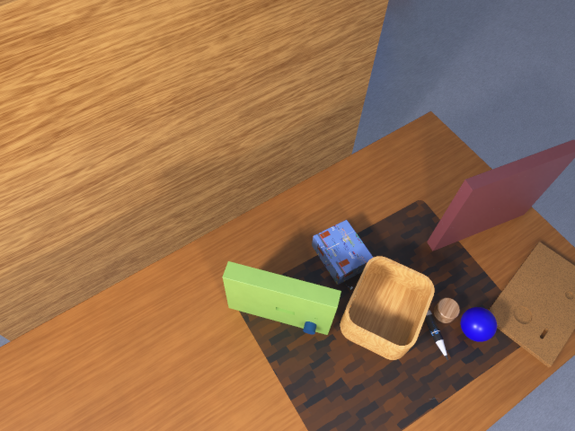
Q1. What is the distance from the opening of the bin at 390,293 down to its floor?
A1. Roughly 6.1 cm

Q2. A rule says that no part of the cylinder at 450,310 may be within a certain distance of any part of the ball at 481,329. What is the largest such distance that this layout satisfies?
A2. Roughly 0.6 cm

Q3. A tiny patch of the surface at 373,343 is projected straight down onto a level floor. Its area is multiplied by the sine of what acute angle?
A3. Roughly 0°

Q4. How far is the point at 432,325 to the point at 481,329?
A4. Roughly 7.7 cm

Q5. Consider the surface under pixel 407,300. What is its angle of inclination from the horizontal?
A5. Roughly 0°

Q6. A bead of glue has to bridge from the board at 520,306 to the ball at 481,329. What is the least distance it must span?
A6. Roughly 0.9 cm

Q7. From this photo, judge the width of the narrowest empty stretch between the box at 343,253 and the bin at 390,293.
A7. Roughly 0.5 cm

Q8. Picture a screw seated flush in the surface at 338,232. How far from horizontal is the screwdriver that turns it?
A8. Roughly 90°

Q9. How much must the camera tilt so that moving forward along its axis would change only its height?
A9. Roughly 30°

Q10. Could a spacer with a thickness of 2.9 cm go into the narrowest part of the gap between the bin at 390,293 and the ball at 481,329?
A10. Yes

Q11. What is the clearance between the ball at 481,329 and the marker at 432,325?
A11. Roughly 3.4 cm

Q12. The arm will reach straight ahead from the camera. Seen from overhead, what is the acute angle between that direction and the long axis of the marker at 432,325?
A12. Roughly 20°

